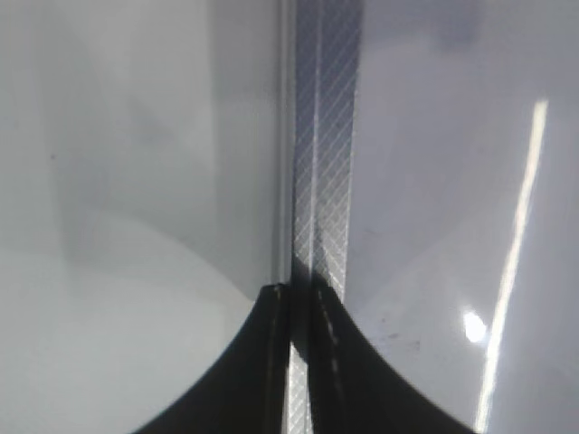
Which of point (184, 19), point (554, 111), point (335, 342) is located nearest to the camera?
point (335, 342)

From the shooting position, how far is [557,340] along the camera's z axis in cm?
16.3

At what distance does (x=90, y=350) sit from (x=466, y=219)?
0.12 meters

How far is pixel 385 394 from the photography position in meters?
0.07

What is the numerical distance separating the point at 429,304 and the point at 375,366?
0.225 ft

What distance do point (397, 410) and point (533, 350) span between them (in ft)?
0.40

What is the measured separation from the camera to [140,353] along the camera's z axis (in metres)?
0.13

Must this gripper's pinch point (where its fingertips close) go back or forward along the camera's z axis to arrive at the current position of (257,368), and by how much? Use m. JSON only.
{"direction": "back", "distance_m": 0.041}

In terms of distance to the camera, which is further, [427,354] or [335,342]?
[427,354]

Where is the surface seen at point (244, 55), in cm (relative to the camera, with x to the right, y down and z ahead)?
(-1.1, -3.7, 11.2)

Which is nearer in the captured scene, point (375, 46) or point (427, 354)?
point (375, 46)

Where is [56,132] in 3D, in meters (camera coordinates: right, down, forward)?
(-0.057, -0.017, 0.109)

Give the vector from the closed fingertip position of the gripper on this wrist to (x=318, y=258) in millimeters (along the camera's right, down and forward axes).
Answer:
(5, -20, 4)

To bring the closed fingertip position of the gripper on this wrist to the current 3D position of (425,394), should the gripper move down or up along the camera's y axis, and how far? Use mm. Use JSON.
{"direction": "down", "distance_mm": 30}

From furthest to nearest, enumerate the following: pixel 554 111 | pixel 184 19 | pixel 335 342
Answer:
1. pixel 554 111
2. pixel 184 19
3. pixel 335 342

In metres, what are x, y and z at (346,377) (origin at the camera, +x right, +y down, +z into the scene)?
(0.010, 0.030, 0.076)

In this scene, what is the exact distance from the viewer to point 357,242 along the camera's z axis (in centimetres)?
12.8

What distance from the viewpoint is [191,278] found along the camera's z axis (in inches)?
5.14

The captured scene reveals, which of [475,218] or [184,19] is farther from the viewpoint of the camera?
[475,218]

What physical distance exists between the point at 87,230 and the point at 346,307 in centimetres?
7.6

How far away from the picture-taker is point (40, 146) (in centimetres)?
10.9

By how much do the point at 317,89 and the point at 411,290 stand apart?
2.73 inches

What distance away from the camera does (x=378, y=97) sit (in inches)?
4.55

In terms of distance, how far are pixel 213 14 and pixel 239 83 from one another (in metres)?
0.02

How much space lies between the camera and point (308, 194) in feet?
0.39

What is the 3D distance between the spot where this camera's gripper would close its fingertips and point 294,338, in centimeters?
0.8

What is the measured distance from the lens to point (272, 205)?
4.87 inches
